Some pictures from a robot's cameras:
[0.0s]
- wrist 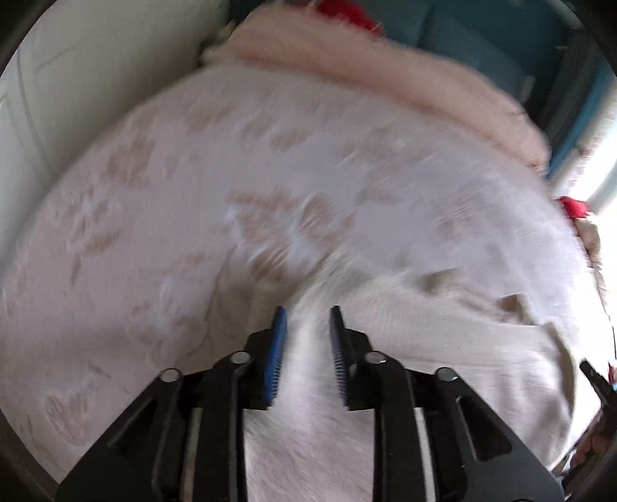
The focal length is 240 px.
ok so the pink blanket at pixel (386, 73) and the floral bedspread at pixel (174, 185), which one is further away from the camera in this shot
The pink blanket

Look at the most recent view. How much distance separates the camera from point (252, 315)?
Approx. 7.2 in

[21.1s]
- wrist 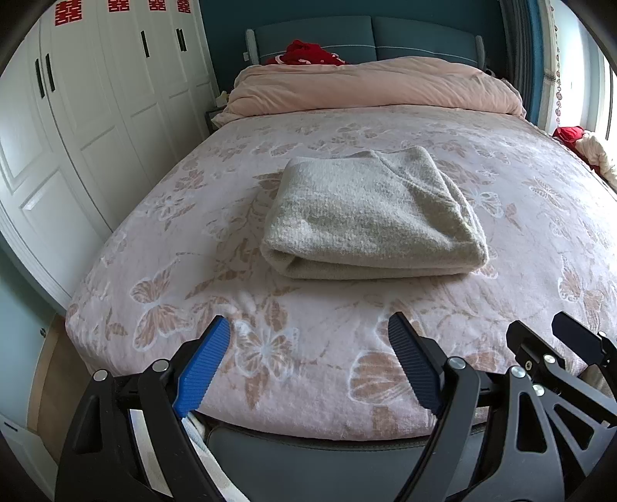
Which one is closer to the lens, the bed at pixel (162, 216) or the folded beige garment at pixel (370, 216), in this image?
The folded beige garment

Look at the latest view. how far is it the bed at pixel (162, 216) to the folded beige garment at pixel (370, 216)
Approx. 16.0 in

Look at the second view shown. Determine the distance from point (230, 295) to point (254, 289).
Approx. 1.2 in

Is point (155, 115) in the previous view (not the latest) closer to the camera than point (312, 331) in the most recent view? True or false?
False

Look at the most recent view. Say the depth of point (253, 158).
Approx. 21.6 in

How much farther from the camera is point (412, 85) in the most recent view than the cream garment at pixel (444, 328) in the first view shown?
25.1 in

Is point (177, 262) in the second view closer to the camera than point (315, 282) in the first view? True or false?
False

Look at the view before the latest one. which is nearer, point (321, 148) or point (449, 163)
Point (321, 148)

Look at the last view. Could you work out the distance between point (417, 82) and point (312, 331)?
Approx. 47.5 in

